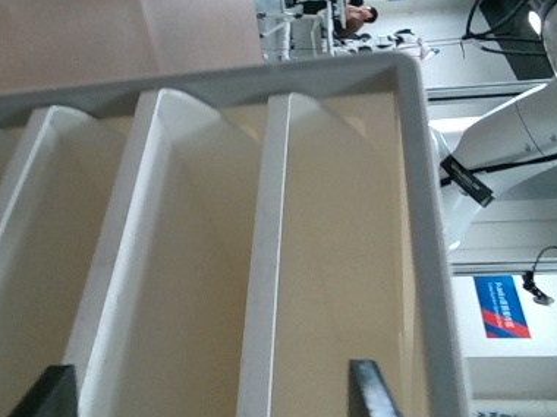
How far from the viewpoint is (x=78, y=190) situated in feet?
1.036

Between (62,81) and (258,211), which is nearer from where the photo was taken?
(258,211)

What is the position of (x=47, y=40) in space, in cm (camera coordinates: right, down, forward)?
(-19.3, -14.1, 45.5)

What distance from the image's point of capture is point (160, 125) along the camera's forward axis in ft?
0.950

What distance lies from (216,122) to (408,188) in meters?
0.115

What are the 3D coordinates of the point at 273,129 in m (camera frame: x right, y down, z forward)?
(-0.003, -0.038, 0.268)

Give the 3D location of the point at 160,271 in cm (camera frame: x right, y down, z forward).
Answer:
(-5.5, 2.9, 26.4)

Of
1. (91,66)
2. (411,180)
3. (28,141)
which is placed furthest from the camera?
(91,66)

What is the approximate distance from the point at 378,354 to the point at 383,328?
0.012 metres

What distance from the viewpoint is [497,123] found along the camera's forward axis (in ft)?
2.466

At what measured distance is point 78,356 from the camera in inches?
8.44

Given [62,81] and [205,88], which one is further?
[62,81]

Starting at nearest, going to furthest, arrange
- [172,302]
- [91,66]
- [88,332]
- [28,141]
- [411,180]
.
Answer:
[88,332]
[411,180]
[172,302]
[28,141]
[91,66]

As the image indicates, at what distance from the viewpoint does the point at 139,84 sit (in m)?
0.301

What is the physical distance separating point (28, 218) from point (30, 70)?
19.9 cm

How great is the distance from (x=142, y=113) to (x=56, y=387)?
0.552 feet

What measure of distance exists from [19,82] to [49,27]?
7.0 centimetres

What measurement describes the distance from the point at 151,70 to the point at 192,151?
1.350 ft

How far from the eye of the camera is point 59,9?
0.474 m

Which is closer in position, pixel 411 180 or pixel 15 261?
pixel 411 180

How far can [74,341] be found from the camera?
8.55 inches

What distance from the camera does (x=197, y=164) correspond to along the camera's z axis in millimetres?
311

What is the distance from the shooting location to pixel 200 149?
1.008ft
